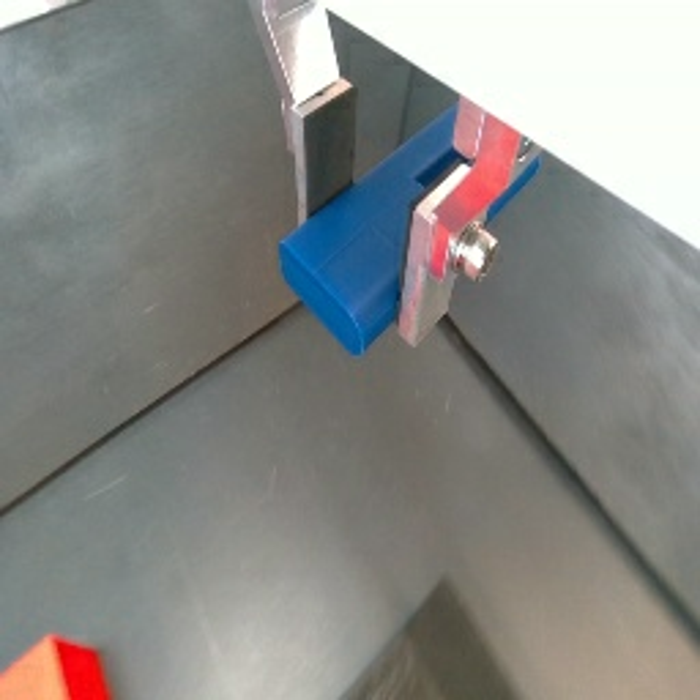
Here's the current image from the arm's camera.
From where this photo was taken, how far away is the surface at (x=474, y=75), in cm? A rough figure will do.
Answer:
8 centimetres or so.
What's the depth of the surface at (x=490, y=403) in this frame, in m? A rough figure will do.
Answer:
It's 0.34 metres away.
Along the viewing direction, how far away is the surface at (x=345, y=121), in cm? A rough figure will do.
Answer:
The surface at (x=345, y=121) sits about 14 centimetres away.
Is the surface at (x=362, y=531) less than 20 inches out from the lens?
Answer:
yes
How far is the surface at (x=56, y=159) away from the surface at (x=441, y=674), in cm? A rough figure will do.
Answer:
My estimate is 35 centimetres.
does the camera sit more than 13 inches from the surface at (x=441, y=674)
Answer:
no
